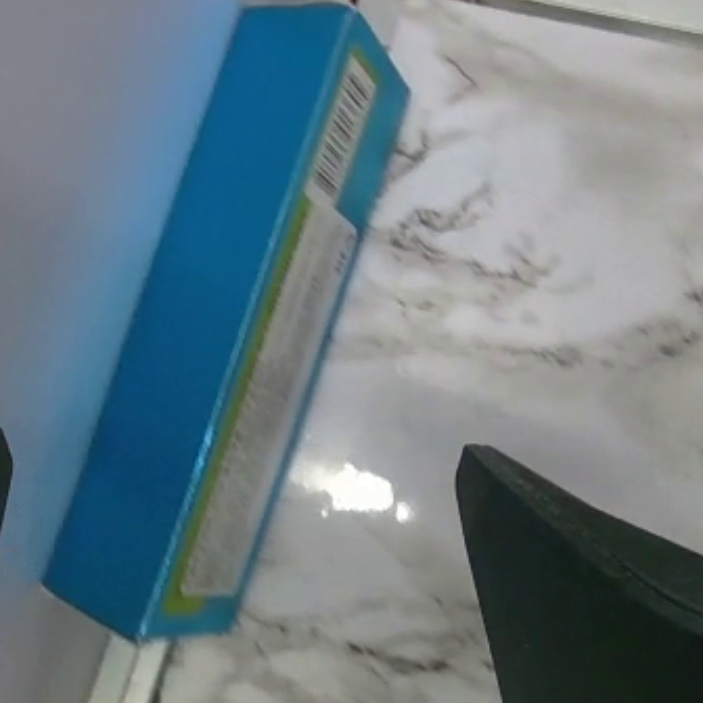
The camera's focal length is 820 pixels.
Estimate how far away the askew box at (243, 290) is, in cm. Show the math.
Real size: about 18.4 cm
Edges: (127, 635), (339, 5)
Apparent size = sqrt((339 - 127)^2 + (635 - 5)^2) = 665 px
Distance from the camera = focal length * real size / apparent size = 820 * 18.4 / 665 = 22.7 cm
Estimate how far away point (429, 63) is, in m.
0.27
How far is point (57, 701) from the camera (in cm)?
26.1
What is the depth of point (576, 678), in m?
0.09
